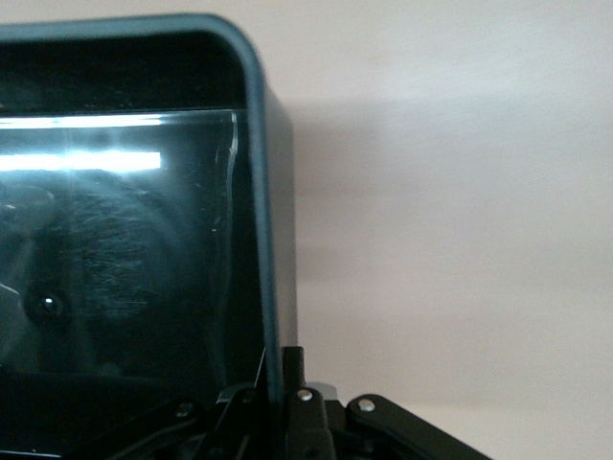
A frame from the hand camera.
Distance of the point at [190, 118] from the lens? Report lengths in mm. -> 182
Is the point at [520, 385] or the point at [171, 153] the nearer one? -> point at [171, 153]
How much distance separates the camera from the point at [394, 94]? Report lengths in mm. -> 268
Depth reading at the point at [195, 83]? Report lengths in mm. -> 128
For this image, determine the depth of the point at [254, 427]. Report lengths in mm. -> 101
